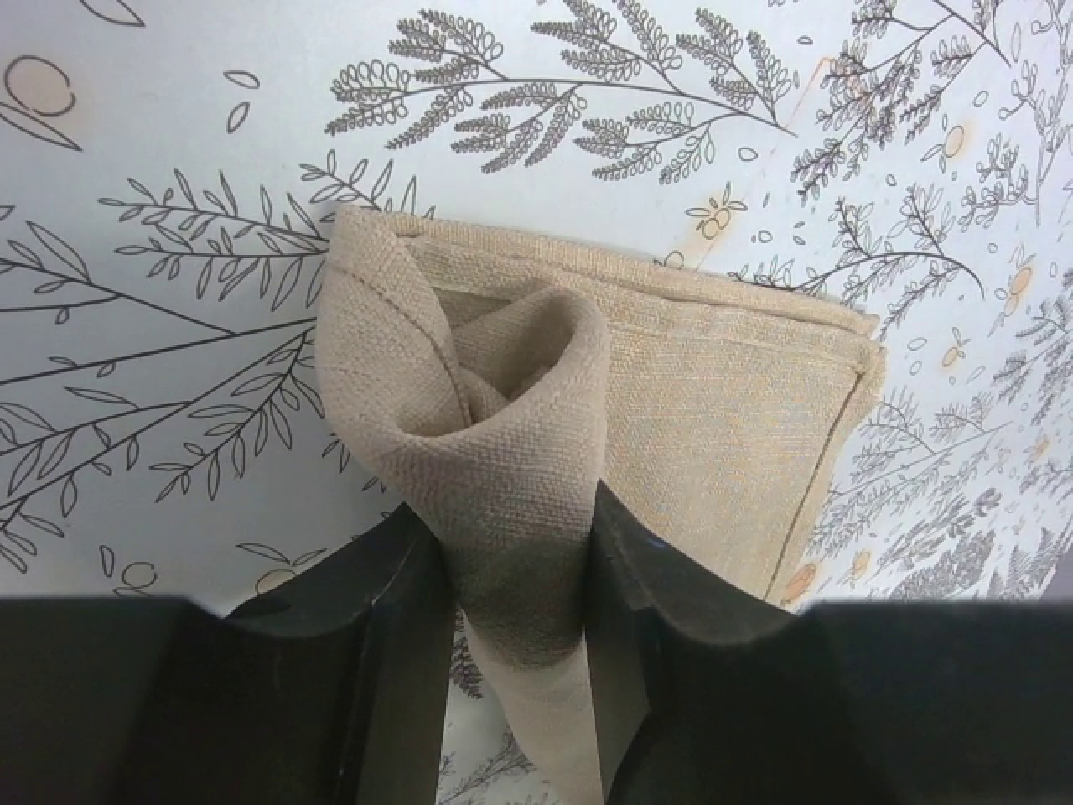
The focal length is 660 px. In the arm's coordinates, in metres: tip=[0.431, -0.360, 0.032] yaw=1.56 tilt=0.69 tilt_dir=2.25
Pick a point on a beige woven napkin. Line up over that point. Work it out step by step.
Beige woven napkin: at (505, 369)
Going straight down, the gripper lands at: (496, 469)
Gap right in the image ≈ -0.002 m
Gap up in the image ≈ 0.030 m
Image right, in the arm's axes = (cos(yaw), sin(yaw)) = (cos(1.56), sin(1.56)) = (0.011, 1.000)
Image up, in the arm's axes = (-sin(yaw), cos(yaw)) = (-1.000, 0.011)
Move = gap right · image right + gap up · image up = -0.002 · (0.011, 1.000) + 0.030 · (-1.000, 0.011) = (-0.030, -0.002) m
New position = tip + move = (0.431, -0.360) + (-0.030, -0.002) = (0.401, -0.362) m
Length of the move = √((-0.030)² + (-0.002)²) = 0.030 m
Lined up already (within 0.02 m)? 0.030 ≥ 0.02, so no
